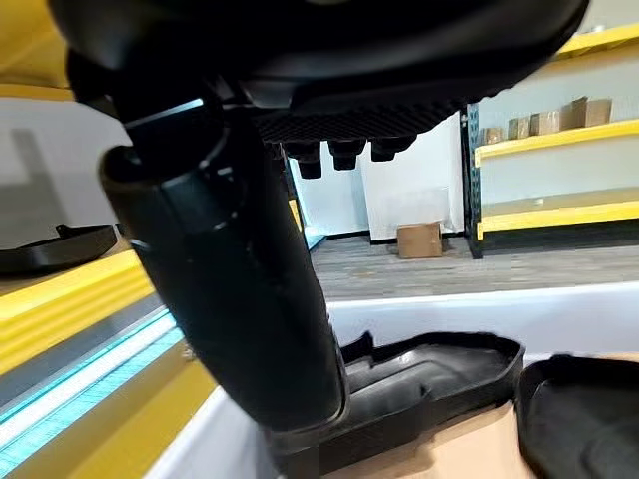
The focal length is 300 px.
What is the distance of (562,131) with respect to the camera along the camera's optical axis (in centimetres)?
136.4

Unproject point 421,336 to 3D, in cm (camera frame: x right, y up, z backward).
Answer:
(12.0, -10.3, -34.6)

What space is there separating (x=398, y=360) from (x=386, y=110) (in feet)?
1.059

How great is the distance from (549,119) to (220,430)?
68.51 inches

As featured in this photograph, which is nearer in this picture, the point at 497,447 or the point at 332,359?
the point at 332,359

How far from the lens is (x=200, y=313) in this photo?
0.055m

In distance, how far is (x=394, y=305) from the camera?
0.367 m

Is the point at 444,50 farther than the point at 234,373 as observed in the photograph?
No

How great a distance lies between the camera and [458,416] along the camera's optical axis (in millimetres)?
265

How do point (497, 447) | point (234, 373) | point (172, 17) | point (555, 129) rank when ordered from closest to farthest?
point (172, 17)
point (234, 373)
point (497, 447)
point (555, 129)

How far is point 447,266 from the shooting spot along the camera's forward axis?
5.106ft

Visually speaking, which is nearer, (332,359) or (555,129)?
(332,359)

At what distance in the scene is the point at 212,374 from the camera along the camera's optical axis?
66mm

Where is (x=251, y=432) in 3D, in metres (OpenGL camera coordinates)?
(-0.064, -0.180, -0.291)

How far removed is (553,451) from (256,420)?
0.266m

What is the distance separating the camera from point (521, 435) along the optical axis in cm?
23.6

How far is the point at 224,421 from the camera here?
0.901 feet

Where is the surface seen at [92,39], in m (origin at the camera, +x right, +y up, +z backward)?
(-0.030, 0.028, -0.040)

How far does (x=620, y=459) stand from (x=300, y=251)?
0.297m

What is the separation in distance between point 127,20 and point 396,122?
4.9cm

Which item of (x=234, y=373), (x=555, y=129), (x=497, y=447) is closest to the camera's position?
(x=234, y=373)

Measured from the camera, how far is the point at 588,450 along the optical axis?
0.216 m

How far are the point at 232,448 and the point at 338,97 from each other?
30.8 cm
